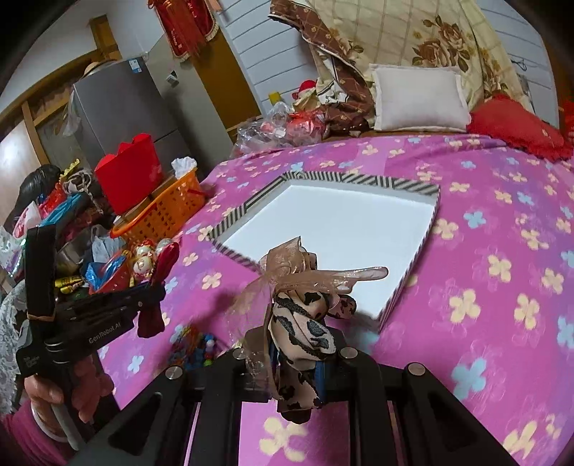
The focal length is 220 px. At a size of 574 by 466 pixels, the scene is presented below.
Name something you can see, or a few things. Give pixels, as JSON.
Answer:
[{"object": "leopard bow", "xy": [305, 323]}]

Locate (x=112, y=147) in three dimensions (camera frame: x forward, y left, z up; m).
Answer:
(0.843, 0.999, 0.609)

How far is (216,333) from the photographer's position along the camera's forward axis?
25.9 centimetres

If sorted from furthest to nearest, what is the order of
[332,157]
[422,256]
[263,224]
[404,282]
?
1. [332,157]
2. [263,224]
3. [422,256]
4. [404,282]

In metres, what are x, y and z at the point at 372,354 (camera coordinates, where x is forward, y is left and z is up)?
(0.176, -0.076, -0.090)

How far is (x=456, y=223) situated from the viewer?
239 mm

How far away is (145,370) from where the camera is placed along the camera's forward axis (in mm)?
247

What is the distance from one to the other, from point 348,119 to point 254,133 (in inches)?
16.16

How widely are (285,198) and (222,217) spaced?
17.2cm

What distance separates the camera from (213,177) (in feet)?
2.457

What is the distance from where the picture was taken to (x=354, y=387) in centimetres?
6.5

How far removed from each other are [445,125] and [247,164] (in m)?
0.768

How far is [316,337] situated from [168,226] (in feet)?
1.940

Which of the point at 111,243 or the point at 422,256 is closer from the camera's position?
the point at 422,256

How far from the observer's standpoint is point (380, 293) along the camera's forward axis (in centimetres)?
21.8

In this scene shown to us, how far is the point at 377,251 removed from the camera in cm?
26.0

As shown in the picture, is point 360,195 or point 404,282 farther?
point 360,195

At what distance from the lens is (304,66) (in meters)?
0.833
